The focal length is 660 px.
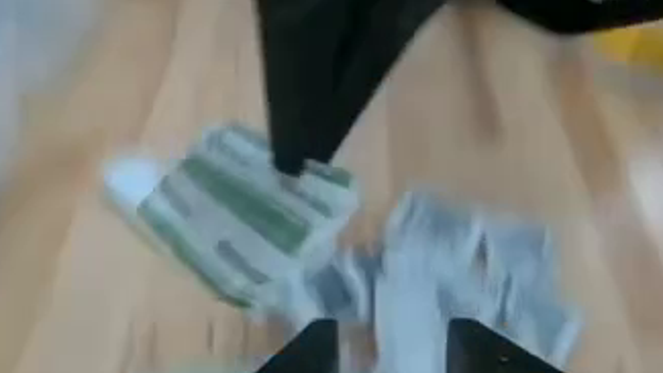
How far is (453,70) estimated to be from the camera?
1.743 ft

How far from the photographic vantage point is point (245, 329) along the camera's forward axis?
1.052 feet

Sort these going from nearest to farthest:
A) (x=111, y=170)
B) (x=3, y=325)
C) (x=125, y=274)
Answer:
(x=3, y=325), (x=125, y=274), (x=111, y=170)

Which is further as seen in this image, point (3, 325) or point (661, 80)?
point (661, 80)

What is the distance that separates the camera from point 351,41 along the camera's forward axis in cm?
15.8

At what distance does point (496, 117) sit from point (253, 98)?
0.592ft

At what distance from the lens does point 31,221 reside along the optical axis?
0.346 meters

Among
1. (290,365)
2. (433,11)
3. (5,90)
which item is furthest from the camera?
(5,90)

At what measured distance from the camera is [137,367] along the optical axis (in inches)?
11.63

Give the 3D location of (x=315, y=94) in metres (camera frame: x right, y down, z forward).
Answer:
(-0.004, -0.021, 0.156)

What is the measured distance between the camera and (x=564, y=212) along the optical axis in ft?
1.410

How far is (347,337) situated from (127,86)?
232 millimetres

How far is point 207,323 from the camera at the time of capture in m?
0.320

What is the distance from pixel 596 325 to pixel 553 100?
0.221m

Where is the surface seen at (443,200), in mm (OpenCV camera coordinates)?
(70, 9, 412)

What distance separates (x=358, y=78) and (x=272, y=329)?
194 millimetres

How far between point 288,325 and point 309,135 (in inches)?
7.42

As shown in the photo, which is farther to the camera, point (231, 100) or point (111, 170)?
point (231, 100)

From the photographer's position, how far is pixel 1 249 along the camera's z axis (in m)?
0.329

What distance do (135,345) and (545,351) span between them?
206 mm

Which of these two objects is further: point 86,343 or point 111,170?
point 111,170

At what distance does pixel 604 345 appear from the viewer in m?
0.355

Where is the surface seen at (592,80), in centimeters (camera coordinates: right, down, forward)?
(22.0, -8.9, 56.2)
